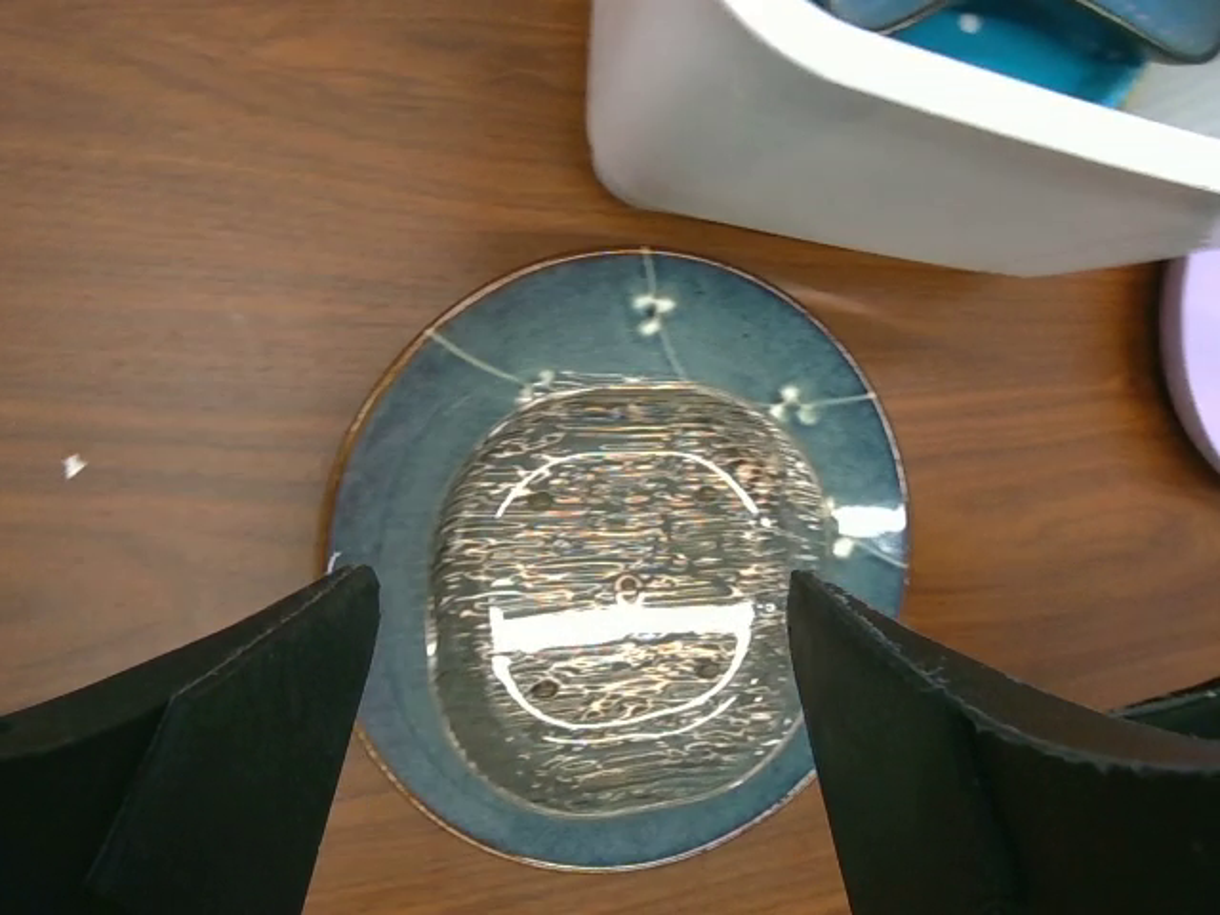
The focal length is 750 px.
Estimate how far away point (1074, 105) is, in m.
0.158
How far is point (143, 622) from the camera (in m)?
0.257
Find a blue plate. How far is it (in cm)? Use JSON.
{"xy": [591, 475], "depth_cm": 25.5}
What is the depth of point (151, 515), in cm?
25.7
